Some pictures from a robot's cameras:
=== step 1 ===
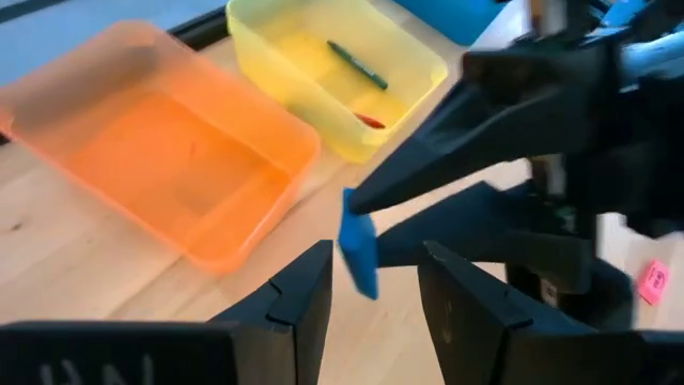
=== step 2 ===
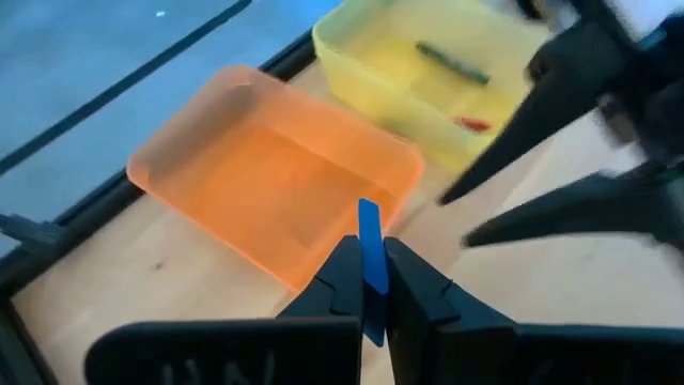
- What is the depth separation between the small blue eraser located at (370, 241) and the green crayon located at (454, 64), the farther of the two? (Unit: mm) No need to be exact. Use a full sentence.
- With the small blue eraser located at (370, 241) set to zero depth, the green crayon located at (454, 64) sits at 264 millimetres.
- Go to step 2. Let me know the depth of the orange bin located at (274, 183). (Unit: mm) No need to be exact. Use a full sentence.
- The camera sees the orange bin located at (274, 183) at a depth of 317 millimetres.
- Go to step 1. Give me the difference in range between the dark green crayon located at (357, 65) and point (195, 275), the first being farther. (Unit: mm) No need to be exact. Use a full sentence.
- The range offset of the dark green crayon located at (357, 65) beyond point (195, 275) is 131 millimetres.
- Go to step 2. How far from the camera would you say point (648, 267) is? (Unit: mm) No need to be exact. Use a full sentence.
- Relative to the camera, point (648, 267) sits at a depth of 271 millimetres.
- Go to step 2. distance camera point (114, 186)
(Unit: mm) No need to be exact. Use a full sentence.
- The distance from the camera to point (114, 186) is 309 millimetres.
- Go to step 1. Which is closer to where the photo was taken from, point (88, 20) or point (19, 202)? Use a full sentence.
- Between point (88, 20) and point (19, 202), the lens is nearest to point (19, 202).
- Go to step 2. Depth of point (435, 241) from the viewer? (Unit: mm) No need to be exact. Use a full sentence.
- The distance between the lens and point (435, 241) is 288 millimetres.
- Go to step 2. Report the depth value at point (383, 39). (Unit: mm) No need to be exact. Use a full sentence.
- Point (383, 39) appears at a camera distance of 386 millimetres.
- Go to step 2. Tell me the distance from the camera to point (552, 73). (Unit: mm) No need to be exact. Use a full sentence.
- From where the picture was taken, point (552, 73) is about 130 millimetres away.
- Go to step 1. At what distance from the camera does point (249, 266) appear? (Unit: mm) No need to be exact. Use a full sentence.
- Point (249, 266) sits 279 millimetres from the camera.
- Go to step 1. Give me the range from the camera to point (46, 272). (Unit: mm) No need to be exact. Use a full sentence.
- The picture puts point (46, 272) at a depth of 243 millimetres.
